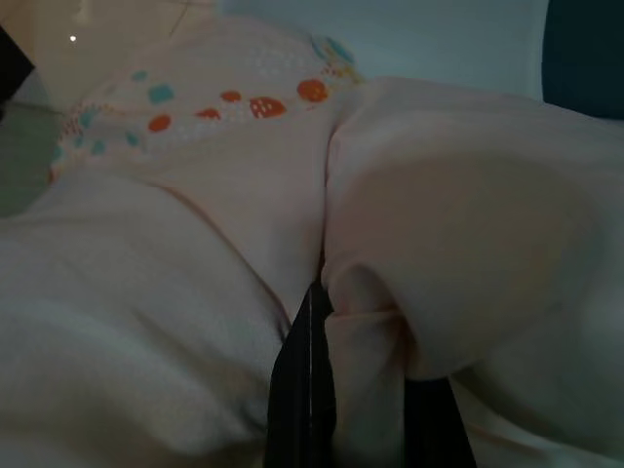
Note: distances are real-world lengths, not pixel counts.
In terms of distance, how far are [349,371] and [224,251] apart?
5.4 centimetres

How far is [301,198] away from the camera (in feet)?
0.366

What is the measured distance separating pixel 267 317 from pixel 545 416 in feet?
0.202

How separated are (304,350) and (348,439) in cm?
1.6

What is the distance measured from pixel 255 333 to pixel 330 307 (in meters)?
0.027

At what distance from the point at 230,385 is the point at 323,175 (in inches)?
2.40

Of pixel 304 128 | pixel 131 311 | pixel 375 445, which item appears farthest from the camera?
pixel 304 128

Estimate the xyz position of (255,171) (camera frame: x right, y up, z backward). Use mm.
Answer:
(-18, 18, -123)

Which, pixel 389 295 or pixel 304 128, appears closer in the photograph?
pixel 389 295

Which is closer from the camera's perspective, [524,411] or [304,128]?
[524,411]

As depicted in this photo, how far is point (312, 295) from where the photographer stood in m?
0.076

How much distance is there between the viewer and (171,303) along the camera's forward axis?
0.094m

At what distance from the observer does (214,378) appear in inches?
3.33

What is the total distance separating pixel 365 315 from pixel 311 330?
1.0 centimetres

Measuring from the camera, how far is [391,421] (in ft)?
0.209

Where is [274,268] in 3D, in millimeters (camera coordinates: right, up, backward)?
(-10, -10, -101)

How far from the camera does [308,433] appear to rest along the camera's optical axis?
0.061 meters

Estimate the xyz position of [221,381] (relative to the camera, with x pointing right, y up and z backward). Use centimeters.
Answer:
(-2.0, -3.3, -8.5)

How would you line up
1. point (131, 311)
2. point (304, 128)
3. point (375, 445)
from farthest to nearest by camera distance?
point (304, 128), point (131, 311), point (375, 445)

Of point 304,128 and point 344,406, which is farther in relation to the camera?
point 304,128

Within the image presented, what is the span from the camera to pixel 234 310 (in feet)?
0.315

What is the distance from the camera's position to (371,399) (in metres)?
0.064

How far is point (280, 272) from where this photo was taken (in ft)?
0.328
